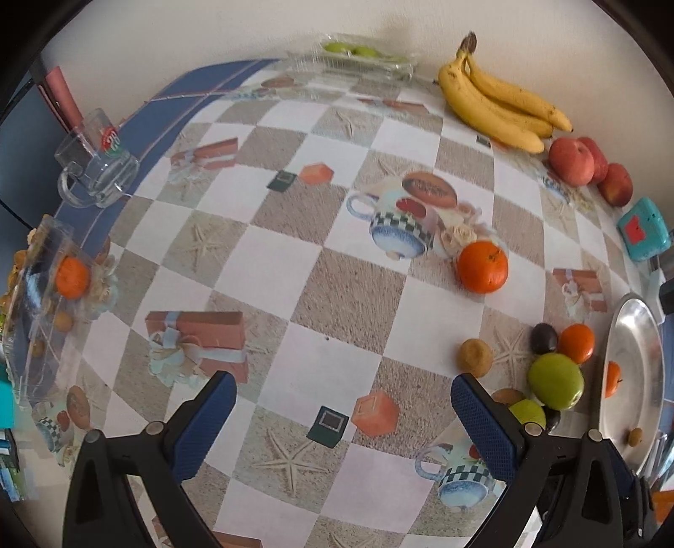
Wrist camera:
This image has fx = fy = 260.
(1) What's farther from the viewpoint: pixel (353, 118) or pixel (354, 471)?
A: pixel (354, 471) B: pixel (353, 118)
Solution: B
(2) How far into the scene is pixel (182, 430), counting from the camera?
A: 63 mm B: 42 mm
Solution: A
(3) In this image, which is closer: pixel (306, 421) or pixel (324, 274)?
A: pixel (306, 421) B: pixel (324, 274)
Solution: A
(4) Estimate the distance that separates pixel (354, 471) and pixel (397, 350).
A: 88 mm B: 126 mm
Solution: A
(5) Quick check: how far is pixel (324, 274) from pixel (306, 421)?
A: 38 mm B: 23 mm C: 62 mm D: 102 mm
Solution: D
(6) How far is pixel (353, 118) away from pixel (182, 430)?
A: 65 mm B: 308 mm C: 141 mm
Solution: B
(7) What depth would a depth sensor at the camera report for pixel (397, 350)?
A: 334 mm B: 169 mm
Solution: B
(8) Tell me how far into the scene pixel (478, 261) sits, measured from the camera.
A: 159 mm B: 78 mm C: 38 mm D: 18 mm
Solution: A
